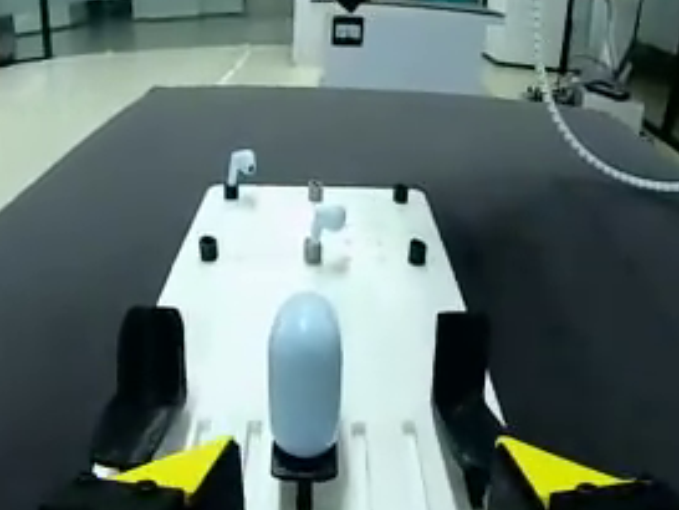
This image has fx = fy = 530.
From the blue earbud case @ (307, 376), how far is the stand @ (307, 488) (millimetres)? 46mm
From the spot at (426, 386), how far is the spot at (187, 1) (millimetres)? 5462mm
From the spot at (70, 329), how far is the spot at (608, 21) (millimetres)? 3383mm
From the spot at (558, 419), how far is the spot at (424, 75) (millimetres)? 2451mm
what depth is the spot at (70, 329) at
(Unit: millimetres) 247mm
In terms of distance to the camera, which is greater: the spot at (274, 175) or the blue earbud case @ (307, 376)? the spot at (274, 175)
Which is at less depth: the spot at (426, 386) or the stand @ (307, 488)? the stand @ (307, 488)
